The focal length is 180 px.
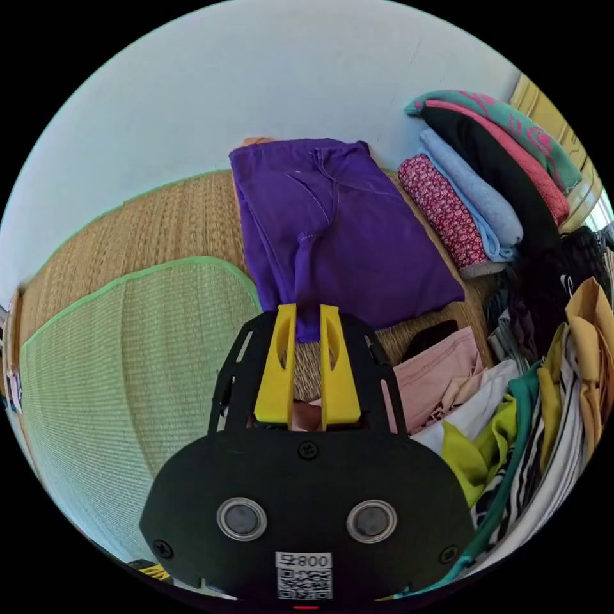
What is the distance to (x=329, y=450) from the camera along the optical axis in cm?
4.4

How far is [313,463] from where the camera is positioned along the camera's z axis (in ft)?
0.134

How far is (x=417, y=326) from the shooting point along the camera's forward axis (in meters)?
0.263
